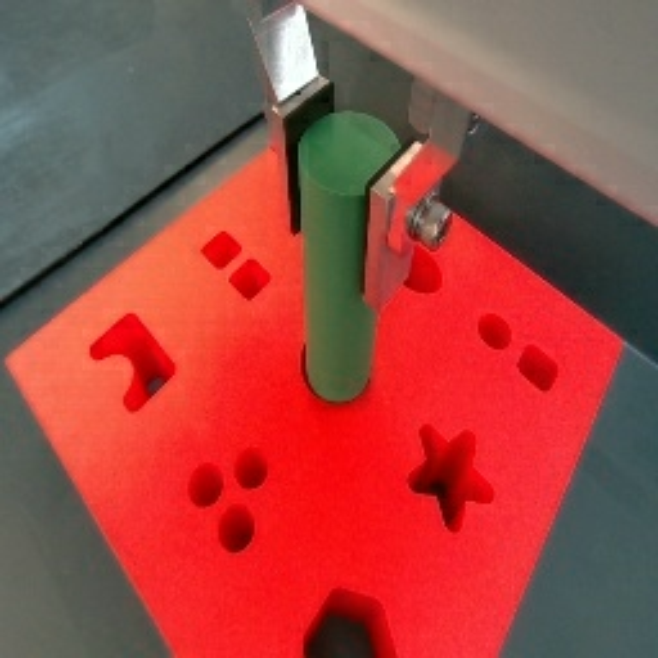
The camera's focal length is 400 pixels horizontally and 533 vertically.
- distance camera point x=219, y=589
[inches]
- 6.0 inches
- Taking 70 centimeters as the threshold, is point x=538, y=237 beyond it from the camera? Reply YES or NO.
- NO
